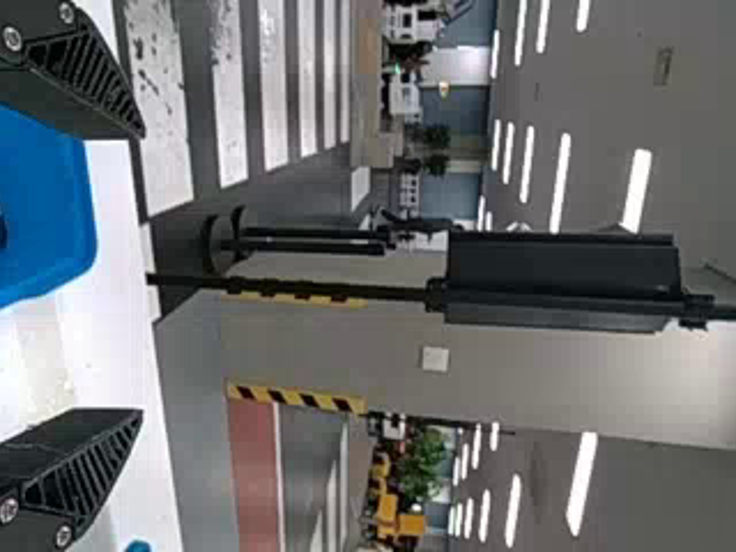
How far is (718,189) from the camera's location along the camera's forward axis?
117.54 inches

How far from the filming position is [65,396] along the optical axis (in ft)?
1.571

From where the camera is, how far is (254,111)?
2.984 metres

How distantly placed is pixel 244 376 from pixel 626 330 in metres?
1.887

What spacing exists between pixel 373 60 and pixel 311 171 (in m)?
3.142

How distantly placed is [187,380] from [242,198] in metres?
1.137

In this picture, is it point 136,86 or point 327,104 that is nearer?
point 136,86

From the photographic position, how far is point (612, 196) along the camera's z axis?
4542mm

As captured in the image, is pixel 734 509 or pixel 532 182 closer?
pixel 734 509

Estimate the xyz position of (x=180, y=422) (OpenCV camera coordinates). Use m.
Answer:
(-0.896, 0.698, 2.300)

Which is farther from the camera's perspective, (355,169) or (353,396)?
(355,169)

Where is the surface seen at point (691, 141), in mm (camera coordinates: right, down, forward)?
(2033, -855, 3323)

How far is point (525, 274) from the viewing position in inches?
65.99

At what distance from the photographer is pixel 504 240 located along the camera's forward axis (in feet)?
5.612

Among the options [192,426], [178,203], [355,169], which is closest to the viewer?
[178,203]

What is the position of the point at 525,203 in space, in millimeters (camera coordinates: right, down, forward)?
(2347, -1095, 7731)

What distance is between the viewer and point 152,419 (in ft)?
2.112

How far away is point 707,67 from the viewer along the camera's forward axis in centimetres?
321.3

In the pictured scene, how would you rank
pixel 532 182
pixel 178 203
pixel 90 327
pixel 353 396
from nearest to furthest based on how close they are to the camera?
pixel 90 327 → pixel 178 203 → pixel 353 396 → pixel 532 182

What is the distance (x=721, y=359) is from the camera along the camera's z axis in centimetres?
236.1

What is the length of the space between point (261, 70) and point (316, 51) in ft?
5.058

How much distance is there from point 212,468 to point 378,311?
1.306 meters

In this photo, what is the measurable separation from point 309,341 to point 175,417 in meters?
0.761
